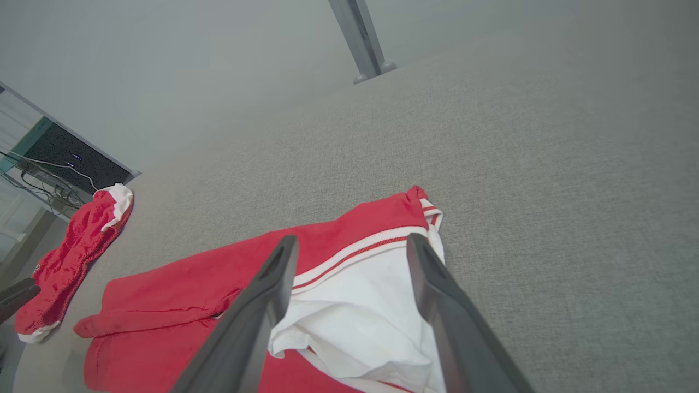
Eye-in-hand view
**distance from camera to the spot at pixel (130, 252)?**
40 cm

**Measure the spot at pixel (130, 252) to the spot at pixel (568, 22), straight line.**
65 cm

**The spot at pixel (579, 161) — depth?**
20 cm

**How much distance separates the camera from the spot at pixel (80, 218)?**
53 cm

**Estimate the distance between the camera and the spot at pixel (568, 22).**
29 cm

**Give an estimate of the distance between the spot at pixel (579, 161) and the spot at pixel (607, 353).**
13 cm

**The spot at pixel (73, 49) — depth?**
63 cm

